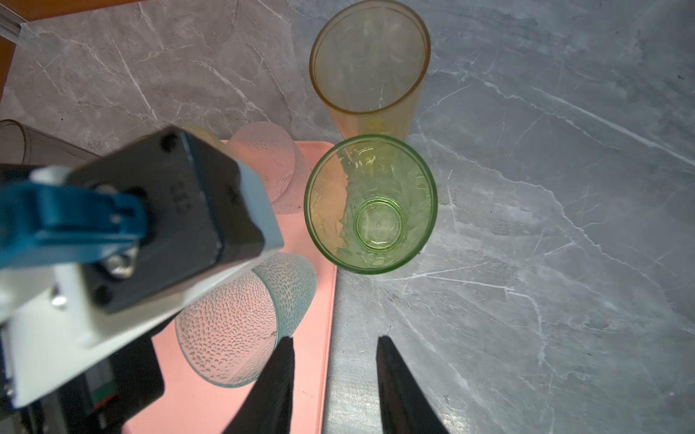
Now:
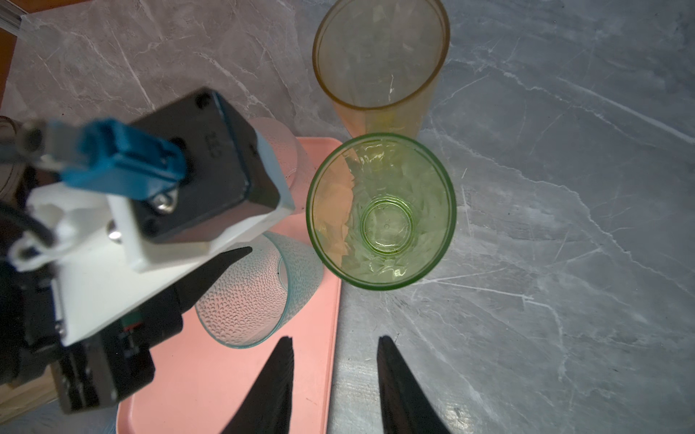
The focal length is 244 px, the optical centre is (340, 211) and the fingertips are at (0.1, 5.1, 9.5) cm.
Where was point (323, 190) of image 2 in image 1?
[319, 187]
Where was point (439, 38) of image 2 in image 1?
[422, 51]
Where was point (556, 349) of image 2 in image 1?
[536, 336]
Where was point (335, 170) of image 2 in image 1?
[329, 168]
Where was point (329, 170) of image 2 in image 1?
[324, 168]
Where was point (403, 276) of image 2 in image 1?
[390, 266]
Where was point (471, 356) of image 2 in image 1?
[458, 345]
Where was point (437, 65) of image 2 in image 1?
[420, 74]
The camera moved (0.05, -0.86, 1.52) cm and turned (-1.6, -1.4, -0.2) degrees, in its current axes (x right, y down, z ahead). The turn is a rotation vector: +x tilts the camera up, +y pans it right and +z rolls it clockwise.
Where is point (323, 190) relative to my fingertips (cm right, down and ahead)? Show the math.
Match in image 1: (319, 187)
Lens distortion: small
With the camera's turn undone = (319, 187) rotated by (1.6, 1.4, 0.2) degrees = (325, 180)
Disparity in y = 180 - 190 = -10 px
Pixels from centre = 180 - 211 = -31 px
Depth = (focal length * move down - pixels from centre * move ahead) / disparity = (244 * (-0.86) - (-31) * 1.52) / (-10) = (-209.84 - (-47.12)) / (-10) = -162.72 / (-10) = 16.3 cm
Right of the camera = (x - centre x) * depth / focal length = (323 - 340) * 16.3 / 244 = -1.1 cm
Down from the camera = (y - centre y) * depth / focal length = (190 - 211) * 16.3 / 244 = -1.4 cm
From the fingertips = (right, down, depth) - fingertips = (-1.1, -1.4, 16.3) - (0.1, 5.1, 9.5) = (-1.2, -6.5, 6.8) cm
If I closed now, would that point be between the fingertips? no
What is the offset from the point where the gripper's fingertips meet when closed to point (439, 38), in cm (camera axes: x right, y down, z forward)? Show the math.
Match in image 1: (422, 51)
Lens distortion: small
With the camera's turn undone = (422, 51) rotated by (1.6, 1.4, 0.2) degrees = (431, 40)
Disparity in x = 431 - 439 = -8 px, too small to triangulate
Depth: about 14.2 cm
Right of the camera: about 5.8 cm
Down from the camera: about -9.4 cm
From the fingertips = (right, down, depth) - fingertips = (5.8, -9.4, 14.2) - (0.1, 5.1, 9.5) = (5.7, -14.5, 4.7) cm
If I closed now, would that point be between the fingertips? no
